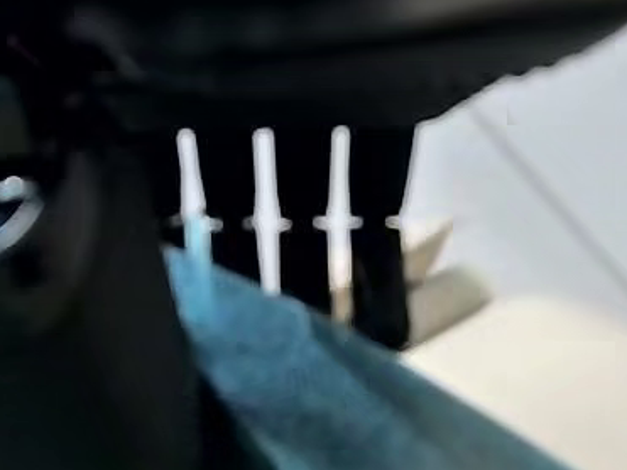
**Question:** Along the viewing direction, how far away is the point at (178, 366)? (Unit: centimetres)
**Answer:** 6.1 centimetres.

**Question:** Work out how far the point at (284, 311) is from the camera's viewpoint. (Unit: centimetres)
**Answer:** 11.9 centimetres.

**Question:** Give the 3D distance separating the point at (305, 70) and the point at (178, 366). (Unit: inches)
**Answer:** 1.5 inches.

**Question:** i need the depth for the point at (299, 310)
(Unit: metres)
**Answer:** 0.117 metres.

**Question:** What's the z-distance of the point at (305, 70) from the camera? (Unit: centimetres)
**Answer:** 5.9 centimetres.

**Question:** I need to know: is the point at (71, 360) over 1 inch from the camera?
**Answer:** Yes.

